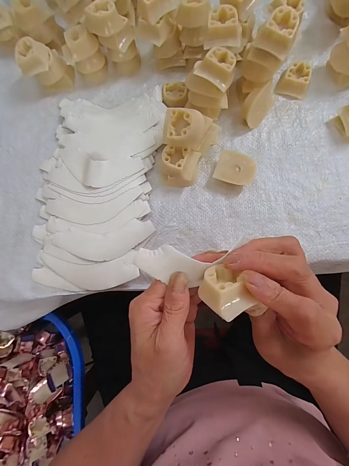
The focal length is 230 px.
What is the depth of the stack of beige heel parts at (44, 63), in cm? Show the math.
Edges: (15, 46), (74, 82)
True span ≈ 9.0 cm
Apparent span = √((74 − 15)² + (82 − 46)²) = 69 px
Depth = focal length × true span ÷ apparent span = 230 × 9.0 ÷ 69 = 30.0 cm
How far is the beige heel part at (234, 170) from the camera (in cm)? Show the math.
Edges: (217, 162), (254, 176)
True span ≈ 4.9 cm
Apparent span = √((254 − 217)² + (176 − 162)²) = 40 px
Depth = focal length × true span ÷ apparent span = 230 × 4.9 ÷ 40 = 28.2 cm
